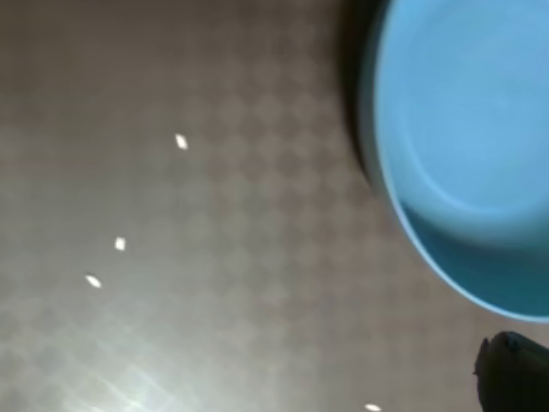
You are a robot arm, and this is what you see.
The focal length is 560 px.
lens-to-point at x=431, y=359 distance: 12.3 in
range the point at x=192, y=120 to the point at x=182, y=364: 4.5 in
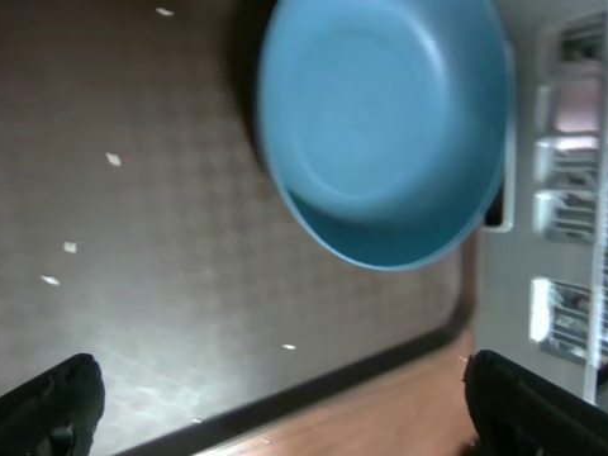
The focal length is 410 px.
lens-to-point at x=237, y=414 distance: 11.0 in
range the point at x=37, y=388 to the point at x=141, y=242: 6.6 in
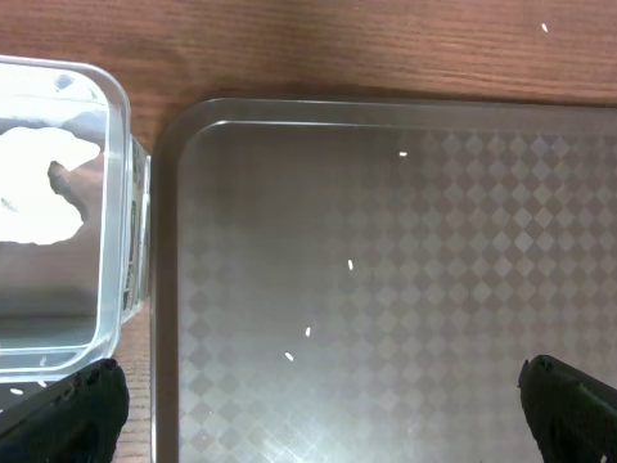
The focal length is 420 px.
lens-to-point at x=234, y=331 distance: 10.8 in
range the point at x=140, y=192 to the point at x=4, y=166: 3.1 in
